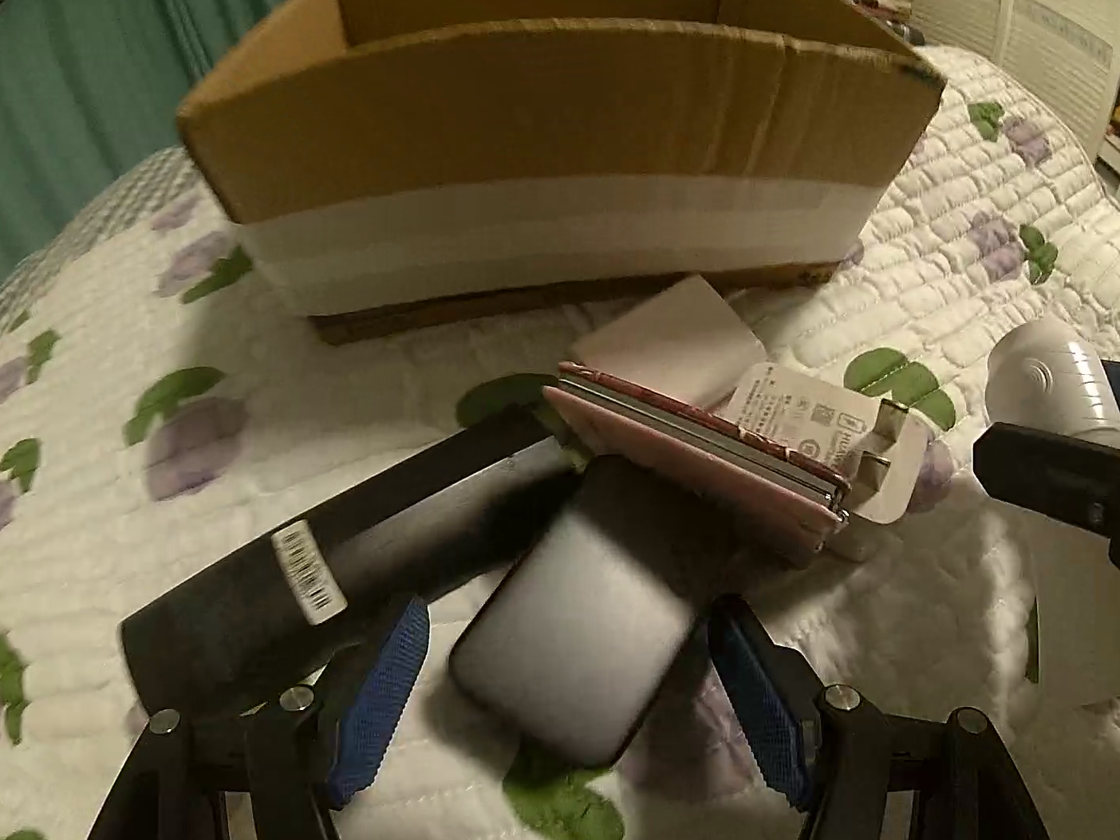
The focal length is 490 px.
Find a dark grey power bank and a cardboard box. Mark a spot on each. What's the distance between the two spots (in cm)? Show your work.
Dark grey power bank: at (581, 631), depth ≈ 9.7 cm
Cardboard box: at (488, 124), depth ≈ 9.1 cm
Difference in the image plane ≈ 11.5 cm
Depth difference = 9.7 - 9.1 = 0.6 cm
Total distance = √(difference in the image plane² + depth difference²) = √(11.5² + 0.6²) = 11.5 cm
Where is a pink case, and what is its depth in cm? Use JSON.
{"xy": [790, 523], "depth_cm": 9.2}
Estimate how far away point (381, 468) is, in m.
0.145
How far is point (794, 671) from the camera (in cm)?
8.0
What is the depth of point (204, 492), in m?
0.137
